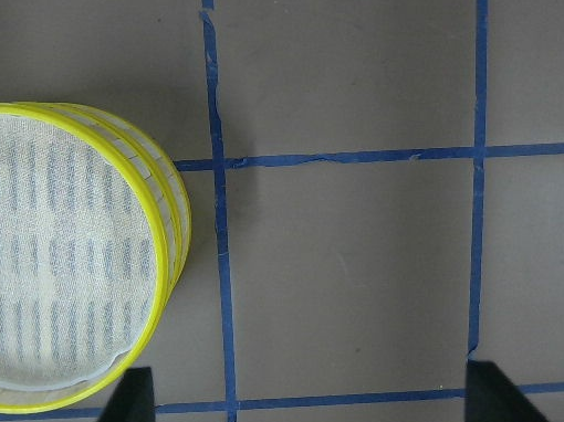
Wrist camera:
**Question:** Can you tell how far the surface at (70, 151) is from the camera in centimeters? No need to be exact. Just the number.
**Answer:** 37

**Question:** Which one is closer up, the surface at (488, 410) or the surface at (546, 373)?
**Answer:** surface at (488, 410)

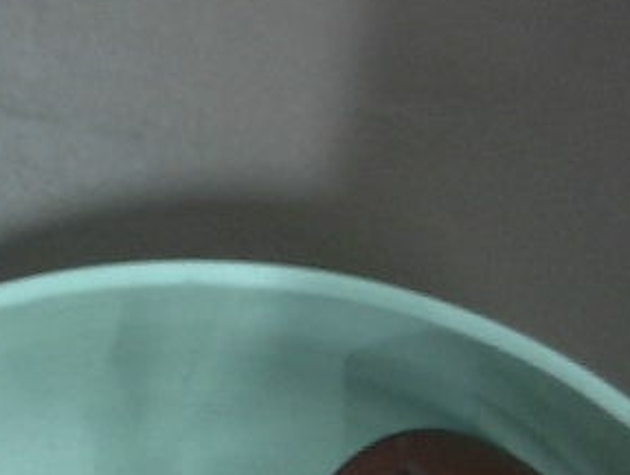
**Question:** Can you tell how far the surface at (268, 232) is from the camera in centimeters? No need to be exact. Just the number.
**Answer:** 16

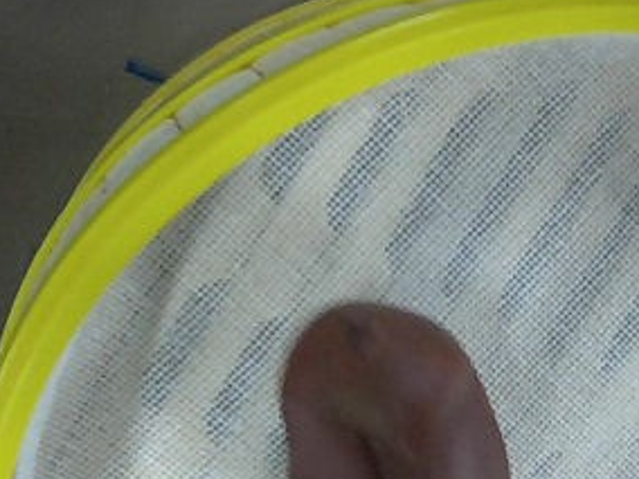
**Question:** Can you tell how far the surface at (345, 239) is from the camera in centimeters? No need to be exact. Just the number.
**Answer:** 21

